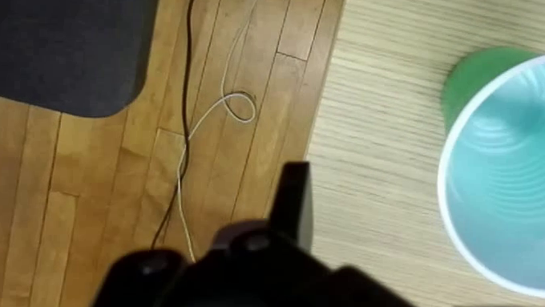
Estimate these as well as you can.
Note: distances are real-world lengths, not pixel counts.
<question>How much is the distance from pixel (113, 123) to pixel (427, 252)?</question>
<answer>About 93.5 centimetres.</answer>
<question>Give me the depth of pixel (232, 120).</question>
<answer>About 119.5 centimetres.</answer>
<question>Can you tell me which is farther away, pixel (486, 6) or pixel (174, 16)?</question>
<answer>Pixel (174, 16).</answer>
<question>What's the range from the camera to pixel (91, 142)?</question>
<answer>About 120.2 centimetres.</answer>
<question>From the camera's viewpoint, is pixel (398, 112) closer in than pixel (113, 123)? Answer yes or no.</question>
<answer>Yes.</answer>
<question>From the camera, how far is pixel (427, 252)?</question>
<answer>About 34.5 centimetres.</answer>
